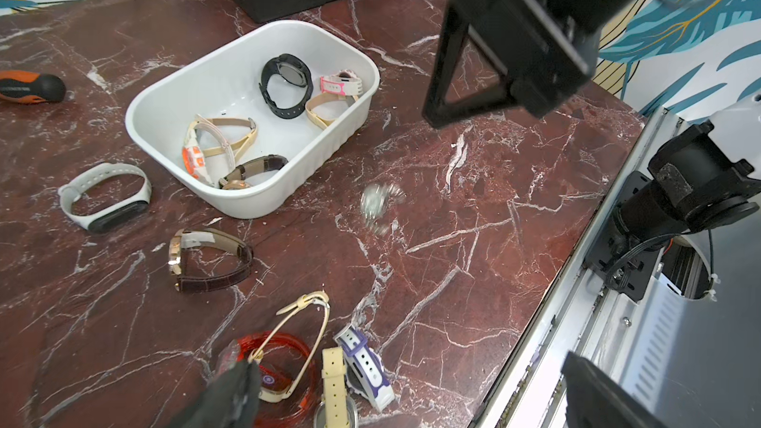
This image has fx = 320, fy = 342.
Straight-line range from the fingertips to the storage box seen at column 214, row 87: 39.2 cm.
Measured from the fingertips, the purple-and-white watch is 17.4 cm away.
